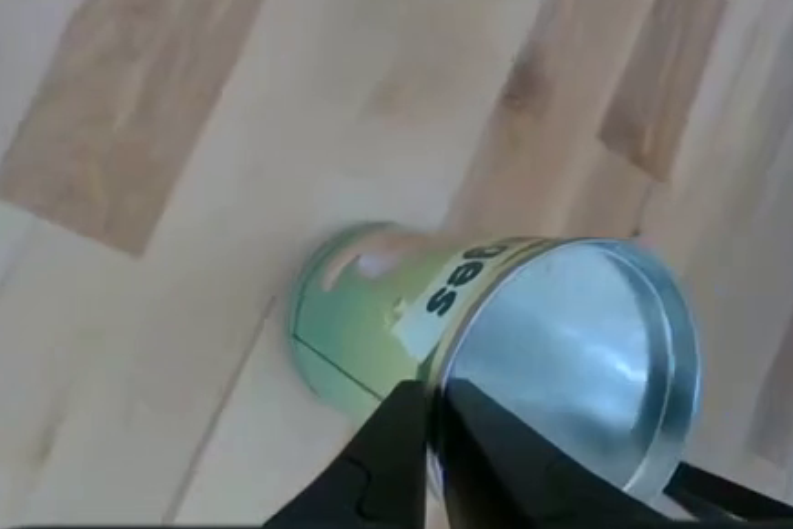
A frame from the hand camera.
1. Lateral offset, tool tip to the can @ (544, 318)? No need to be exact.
right: 24 mm
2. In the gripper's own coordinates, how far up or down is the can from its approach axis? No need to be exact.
up: 10 mm
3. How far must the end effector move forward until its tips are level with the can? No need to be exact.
21 mm
